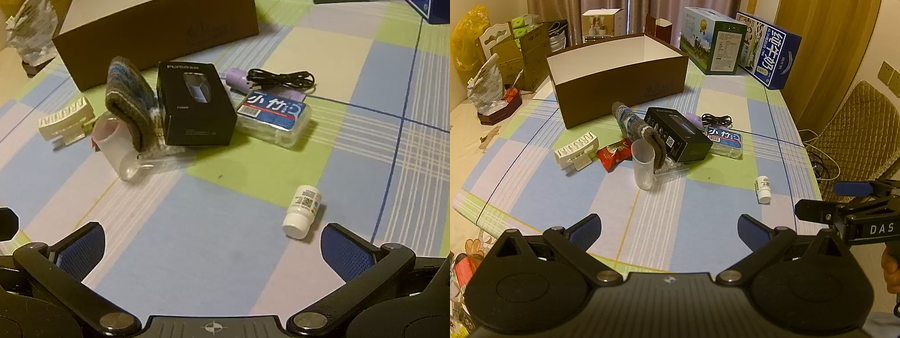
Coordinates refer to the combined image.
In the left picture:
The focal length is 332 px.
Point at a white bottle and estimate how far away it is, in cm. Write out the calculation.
Location: (302, 210)
Opposite edges: (291, 238), (312, 186)
Size in the image = sqrt((312 - 291)^2 + (238 - 186)^2) = 56 px
Real size: about 5.4 cm
Distance from the camera = focal length * real size / size in the image = 332 * 5.4 / 56 = 32.0 cm
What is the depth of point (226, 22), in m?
0.535
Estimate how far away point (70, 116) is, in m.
0.451
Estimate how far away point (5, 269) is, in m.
0.074
